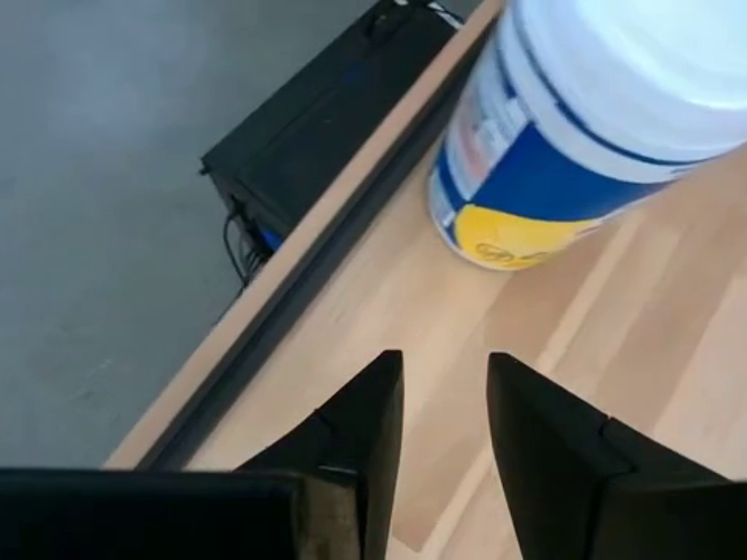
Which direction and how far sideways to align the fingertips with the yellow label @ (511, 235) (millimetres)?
52 mm right
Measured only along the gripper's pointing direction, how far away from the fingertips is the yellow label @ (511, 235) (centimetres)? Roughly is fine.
approx. 17 cm
